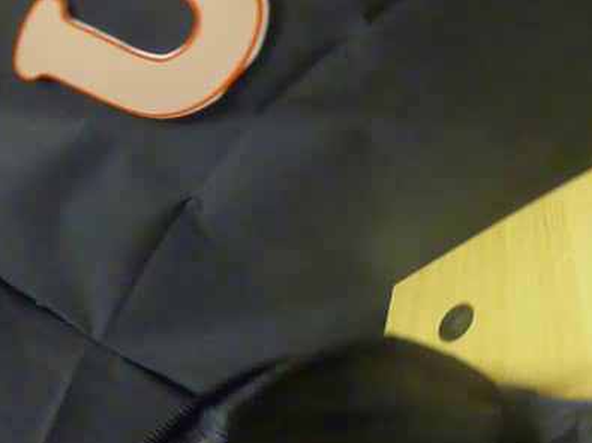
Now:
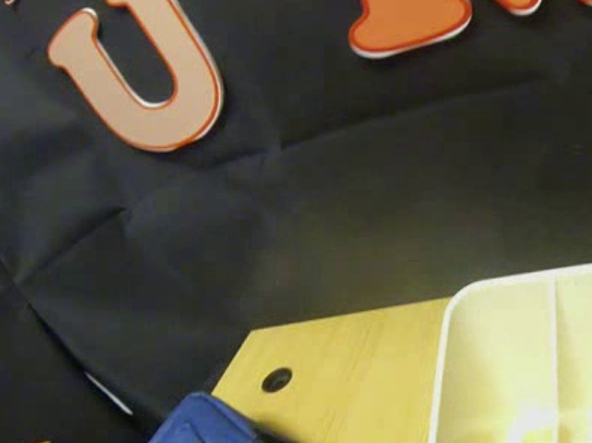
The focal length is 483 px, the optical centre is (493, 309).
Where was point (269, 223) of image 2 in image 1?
[381, 132]
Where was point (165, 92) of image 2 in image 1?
[186, 27]
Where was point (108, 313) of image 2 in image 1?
[213, 326]
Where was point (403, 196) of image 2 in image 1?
[548, 40]
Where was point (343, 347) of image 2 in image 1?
[524, 255]
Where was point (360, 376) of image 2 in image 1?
[578, 275]
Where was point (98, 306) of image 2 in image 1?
[196, 322]
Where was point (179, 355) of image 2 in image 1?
[316, 344]
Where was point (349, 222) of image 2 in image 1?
[487, 94]
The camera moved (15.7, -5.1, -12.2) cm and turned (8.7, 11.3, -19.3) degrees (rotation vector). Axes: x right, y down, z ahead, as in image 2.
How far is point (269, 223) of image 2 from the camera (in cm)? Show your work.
Same point in image 1: (381, 132)
Lens distortion: too large to triangulate
Estimated depth: about 58.4 cm
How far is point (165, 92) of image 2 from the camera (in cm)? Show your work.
Same point in image 1: (186, 27)
Lens distortion: too large to triangulate
Estimated depth: about 41.9 cm
